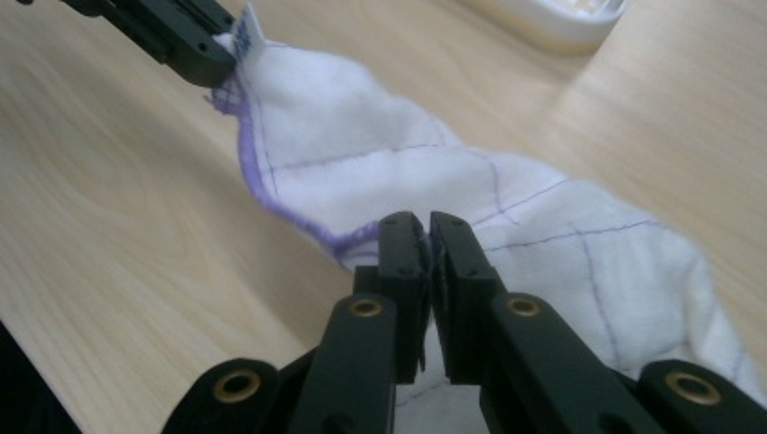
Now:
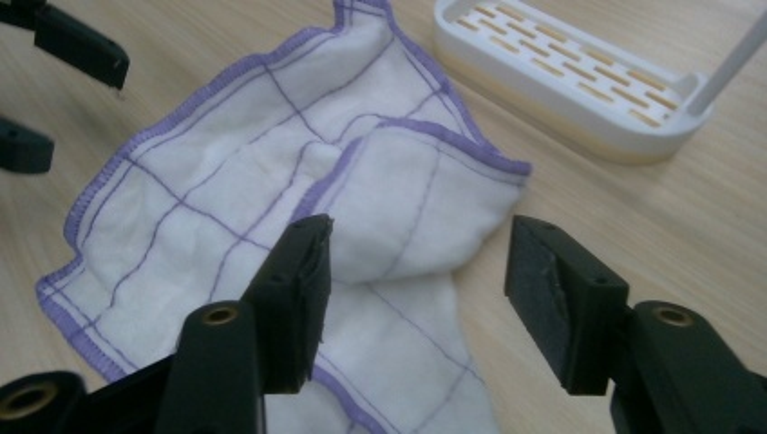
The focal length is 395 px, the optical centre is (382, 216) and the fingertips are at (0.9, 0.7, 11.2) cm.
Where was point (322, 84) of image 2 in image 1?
out of view
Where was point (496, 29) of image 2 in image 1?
out of view
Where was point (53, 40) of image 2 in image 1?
out of view
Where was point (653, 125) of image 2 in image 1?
[587, 9]
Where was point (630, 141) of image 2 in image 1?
[567, 27]
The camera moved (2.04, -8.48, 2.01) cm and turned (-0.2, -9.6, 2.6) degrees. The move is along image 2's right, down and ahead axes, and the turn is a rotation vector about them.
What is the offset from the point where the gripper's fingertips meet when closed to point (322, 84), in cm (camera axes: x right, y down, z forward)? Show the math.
Same point in image 1: out of view, so can't triangulate
Depth ≈ 25.7 cm
Right of the camera = (x - centre x) · depth / focal length = (322 - 382) · 25.7 / 395 = -3.9 cm
Down from the camera = (y - centre y) · depth / focal length = (84 - 216) · 25.7 / 395 = -8.6 cm
From the fingertips = (right, down, depth) - fingertips = (-3.9, -8.6, 25.7) - (0.9, 0.7, 11.2) = (-4.8, -9.3, 14.5) cm
If I closed now, would that point be between the fingertips? no
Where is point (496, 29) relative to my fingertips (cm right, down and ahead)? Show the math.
Same point in image 1: out of view, so can't triangulate
Depth ≈ 25.3 cm
Right of the camera ≈ 7.4 cm
Down from the camera ≈ -12.1 cm
From the fingertips = (right, down, depth) - fingertips = (7.4, -12.1, 25.3) - (0.9, 0.7, 11.2) = (6.5, -12.8, 14.1) cm
If I closed now, would that point be between the fingertips? no
